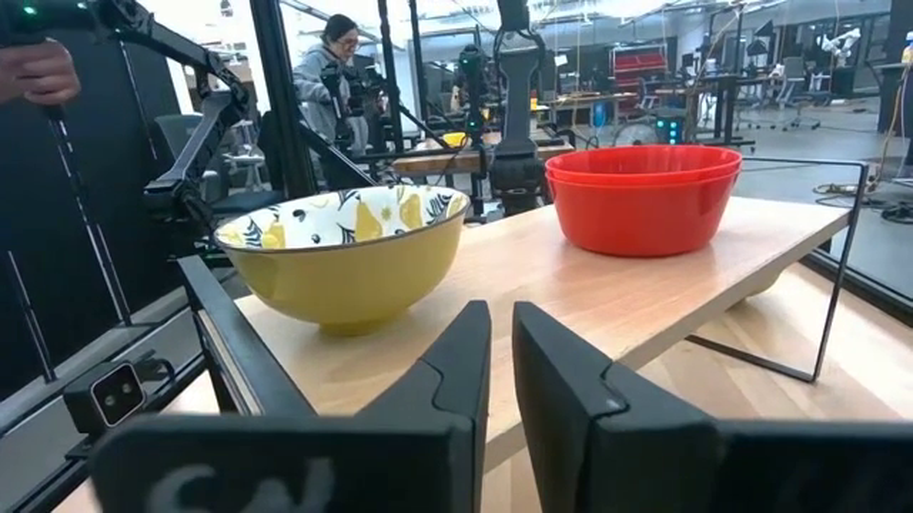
> Which horizontal direction does the red bowl at [622, 221] take toward the patterned yellow bowl at [340, 255] in this image, right or left?
[A] right
[B] left
B
> If the red bowl at [622, 221] stays put, does the patterned yellow bowl at [340, 255] need a nudge closer to the camera or farther from the camera to meet it?
[A] farther
[B] closer
A
